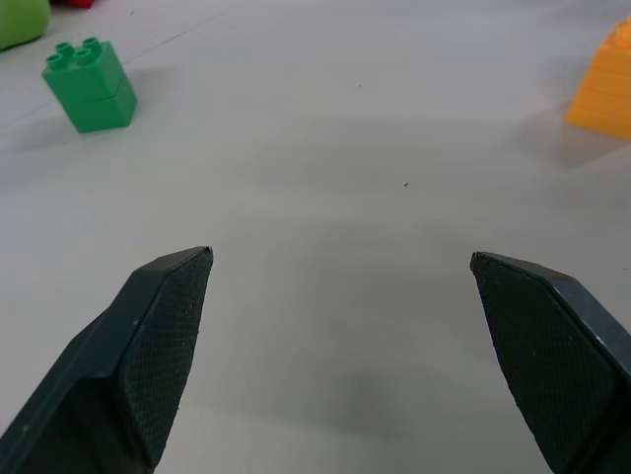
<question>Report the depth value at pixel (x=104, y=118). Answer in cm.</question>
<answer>26 centimeters.</answer>
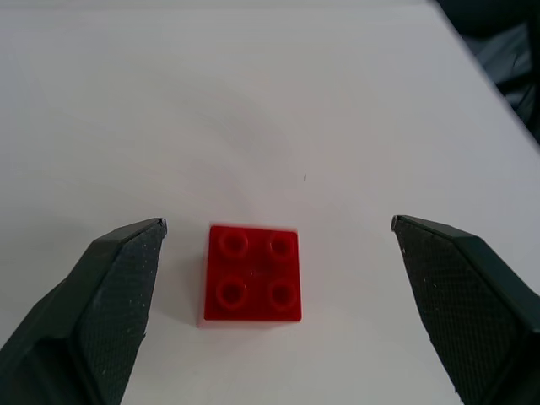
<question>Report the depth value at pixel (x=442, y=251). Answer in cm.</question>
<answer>8 centimeters.</answer>
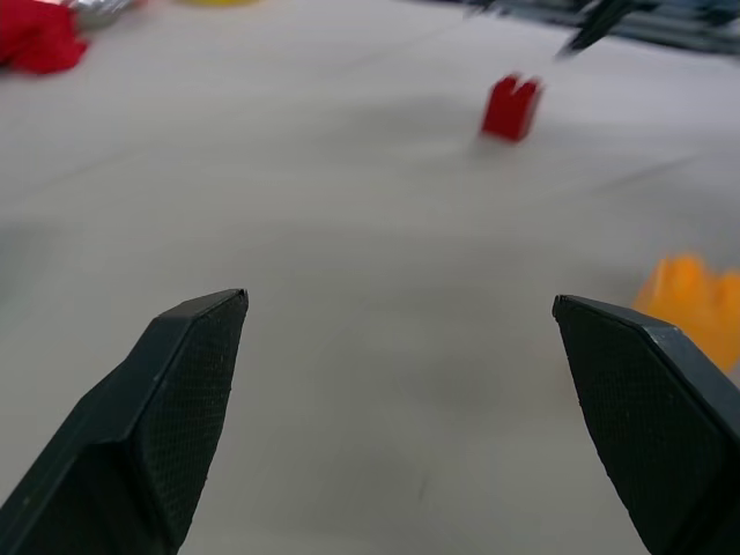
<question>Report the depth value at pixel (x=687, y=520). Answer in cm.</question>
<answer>6 centimeters.</answer>
